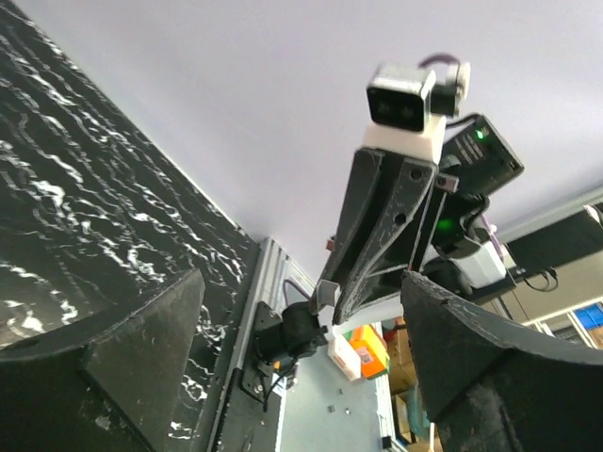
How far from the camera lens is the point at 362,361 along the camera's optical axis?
97.4cm

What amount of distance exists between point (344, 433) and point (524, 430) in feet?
2.755

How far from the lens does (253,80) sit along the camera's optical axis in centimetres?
71.0

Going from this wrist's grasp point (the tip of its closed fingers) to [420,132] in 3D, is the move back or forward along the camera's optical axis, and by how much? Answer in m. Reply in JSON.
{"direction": "forward", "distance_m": 0.115}

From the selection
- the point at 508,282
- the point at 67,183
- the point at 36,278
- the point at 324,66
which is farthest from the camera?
the point at 324,66

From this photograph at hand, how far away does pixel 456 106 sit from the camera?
25.0cm

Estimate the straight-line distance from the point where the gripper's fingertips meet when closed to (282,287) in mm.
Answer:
741

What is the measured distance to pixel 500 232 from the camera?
2.855ft

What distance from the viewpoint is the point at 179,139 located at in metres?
0.781

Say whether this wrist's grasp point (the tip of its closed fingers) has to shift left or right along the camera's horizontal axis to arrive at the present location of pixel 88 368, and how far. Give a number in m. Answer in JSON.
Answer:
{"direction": "left", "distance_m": 0.040}

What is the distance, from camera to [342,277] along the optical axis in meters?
0.262

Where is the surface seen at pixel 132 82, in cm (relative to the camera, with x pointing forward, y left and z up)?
(71.5, 33.5, 28.9)

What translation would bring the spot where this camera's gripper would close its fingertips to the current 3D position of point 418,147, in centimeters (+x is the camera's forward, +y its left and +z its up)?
(11.7, -8.6, 7.9)

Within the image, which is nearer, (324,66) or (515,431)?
(515,431)

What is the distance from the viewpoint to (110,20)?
0.657 m

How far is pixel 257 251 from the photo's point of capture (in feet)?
2.847

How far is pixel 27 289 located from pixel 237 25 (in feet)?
1.753

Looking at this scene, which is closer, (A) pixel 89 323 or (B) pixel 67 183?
(A) pixel 89 323

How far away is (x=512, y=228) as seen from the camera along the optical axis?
0.862m

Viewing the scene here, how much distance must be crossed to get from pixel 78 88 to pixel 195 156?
0.247m

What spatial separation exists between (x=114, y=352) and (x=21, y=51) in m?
0.694

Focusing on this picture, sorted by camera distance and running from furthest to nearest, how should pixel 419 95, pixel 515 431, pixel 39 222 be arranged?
pixel 39 222
pixel 419 95
pixel 515 431

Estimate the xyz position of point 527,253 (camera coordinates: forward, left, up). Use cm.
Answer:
(95.6, -58.9, -6.4)

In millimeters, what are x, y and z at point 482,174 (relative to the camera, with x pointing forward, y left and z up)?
(310, -153, 46)

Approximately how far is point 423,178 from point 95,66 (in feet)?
2.278

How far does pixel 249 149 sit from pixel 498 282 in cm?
54.2

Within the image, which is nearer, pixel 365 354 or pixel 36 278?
pixel 36 278
